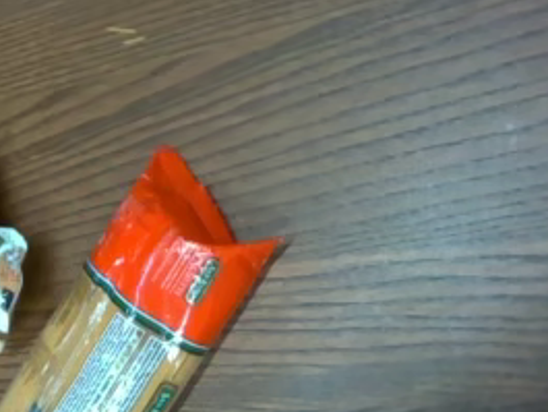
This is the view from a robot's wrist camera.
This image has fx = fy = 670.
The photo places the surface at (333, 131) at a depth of 34.5 cm.
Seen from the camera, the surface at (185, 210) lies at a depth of 33.8 cm.
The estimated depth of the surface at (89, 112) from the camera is 38.4 cm.
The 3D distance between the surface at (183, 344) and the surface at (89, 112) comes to 15.2 cm.
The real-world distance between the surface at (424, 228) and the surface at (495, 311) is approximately 4.8 cm.
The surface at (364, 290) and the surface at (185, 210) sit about 9.7 cm from each other.
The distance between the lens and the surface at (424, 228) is 32.7 cm.
